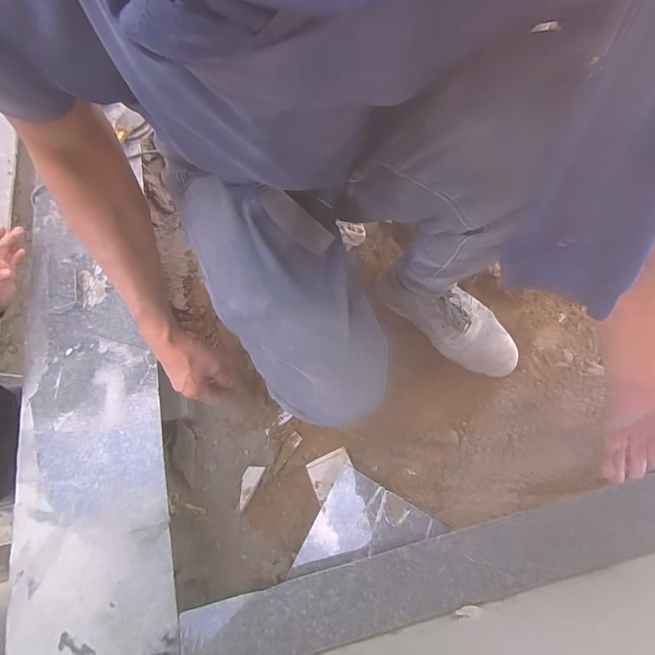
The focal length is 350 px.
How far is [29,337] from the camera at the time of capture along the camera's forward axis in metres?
0.602

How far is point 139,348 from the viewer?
0.594m

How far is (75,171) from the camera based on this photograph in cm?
34.0

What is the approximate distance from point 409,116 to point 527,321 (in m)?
0.515

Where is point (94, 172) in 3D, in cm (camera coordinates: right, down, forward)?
(-23.6, -15.7, 35.0)

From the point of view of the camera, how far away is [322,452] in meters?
0.634

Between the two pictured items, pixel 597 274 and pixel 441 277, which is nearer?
pixel 597 274

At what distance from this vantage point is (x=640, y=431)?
46.2 centimetres

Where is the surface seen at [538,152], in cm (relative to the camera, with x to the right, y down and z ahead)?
(11.4, -9.5, 18.7)

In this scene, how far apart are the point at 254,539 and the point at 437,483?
32.2 centimetres

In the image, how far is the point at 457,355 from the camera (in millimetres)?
601

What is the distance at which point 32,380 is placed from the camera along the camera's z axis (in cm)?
57.9

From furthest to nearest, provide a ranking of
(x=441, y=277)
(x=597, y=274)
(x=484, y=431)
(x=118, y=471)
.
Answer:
(x=484, y=431), (x=118, y=471), (x=441, y=277), (x=597, y=274)

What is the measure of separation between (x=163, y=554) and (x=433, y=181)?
57.2cm

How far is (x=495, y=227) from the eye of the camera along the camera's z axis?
24.9 cm

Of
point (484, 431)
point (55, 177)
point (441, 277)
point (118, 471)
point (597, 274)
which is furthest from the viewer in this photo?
point (484, 431)

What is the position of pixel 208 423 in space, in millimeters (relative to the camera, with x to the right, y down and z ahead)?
(-227, 183, 659)

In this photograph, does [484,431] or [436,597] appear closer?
[436,597]

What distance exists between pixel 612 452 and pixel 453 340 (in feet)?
0.856

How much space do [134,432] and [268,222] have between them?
40.3cm

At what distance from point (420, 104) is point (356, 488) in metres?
0.518

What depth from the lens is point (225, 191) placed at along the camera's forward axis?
37.7 cm

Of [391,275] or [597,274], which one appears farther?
[391,275]
